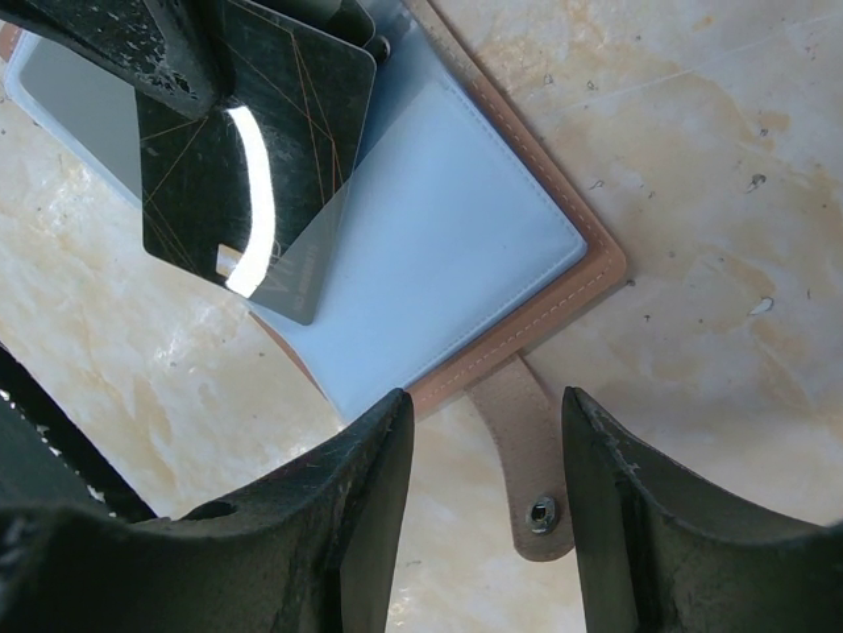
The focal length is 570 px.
Along the tool axis, the black card at x=248, y=168 sits beyond the tool tip by 3.8 cm.
The off-center distance of the black card at x=248, y=168 from the gripper centerline is 5.9 cm to the left.
